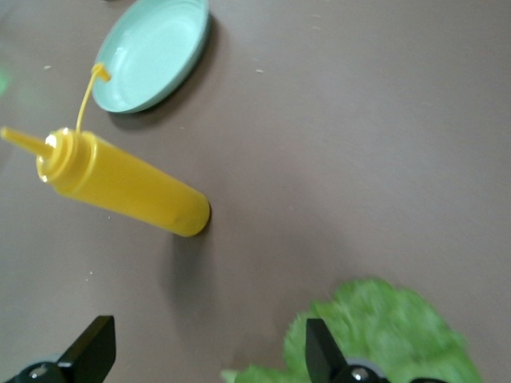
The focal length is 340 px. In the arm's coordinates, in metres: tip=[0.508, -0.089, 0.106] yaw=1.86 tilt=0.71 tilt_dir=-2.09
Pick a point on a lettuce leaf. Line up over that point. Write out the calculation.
Lettuce leaf: at (383, 324)
Where the gripper would land: (294, 328)
Gap right in the picture ≈ 0.064 m
Gap up in the picture ≈ 0.000 m
Picture right, in the arm's axes = (cos(yaw), sin(yaw)) = (cos(1.86), sin(1.86)) = (-0.285, 0.958)
Picture up, in the arm's axes = (-sin(yaw), cos(yaw)) = (-0.958, -0.285)
Move = gap right × picture right + gap up × picture up = 0.064 × (-0.285, 0.958) + 0.000 × (-0.958, -0.285) = (-0.018, 0.061) m
New position = tip + move = (0.508, -0.089) + (-0.018, 0.061) = (0.490, -0.028) m
Distance to move = √((-0.018)² + 0.061²) = 0.064 m
Lined up before moving (within 0.02 m)? 0.064 ≥ 0.02, so no
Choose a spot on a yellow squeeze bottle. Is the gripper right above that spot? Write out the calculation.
Yellow squeeze bottle: at (86, 168)
Where the gripper would land: (294, 328)
Gap right in the picture ≈ -0.083 m
Gap up in the picture ≈ 0.098 m
Picture right, in the arm's axes = (cos(yaw), sin(yaw)) = (cos(1.86), sin(1.86)) = (-0.285, 0.958)
Picture up, in the arm's axes = (-sin(yaw), cos(yaw)) = (-0.958, -0.285)
Move = gap right × picture right + gap up × picture up = -0.083 × (-0.285, 0.958) + 0.098 × (-0.958, -0.285) = (-0.070, -0.107) m
New position = tip + move = (0.508, -0.089) + (-0.070, -0.107) = (0.438, -0.196) m
Distance to move = √((-0.070)² + (-0.107)²) = 0.128 m
Lined up (within 0.02 m)? 0.128 ≥ 0.02, so no
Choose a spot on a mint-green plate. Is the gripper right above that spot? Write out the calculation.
Mint-green plate: at (151, 50)
Where the gripper would land: (294, 328)
Gap right in the picture ≈ -0.176 m
Gap up in the picture ≈ 0.365 m
Picture right, in the arm's axes = (cos(yaw), sin(yaw)) = (cos(1.86), sin(1.86)) = (-0.285, 0.958)
Picture up, in the arm's axes = (-sin(yaw), cos(yaw)) = (-0.958, -0.285)
Move = gap right × picture right + gap up × picture up = -0.176 × (-0.285, 0.958) + 0.365 × (-0.958, -0.285) = (-0.300, -0.273) m
New position = tip + move = (0.508, -0.089) + (-0.300, -0.273) = (0.208, -0.362) m
Distance to move = √((-0.300)² + (-0.273)²) = 0.406 m
Lined up (within 0.02 m)? 0.406 ≥ 0.02, so no
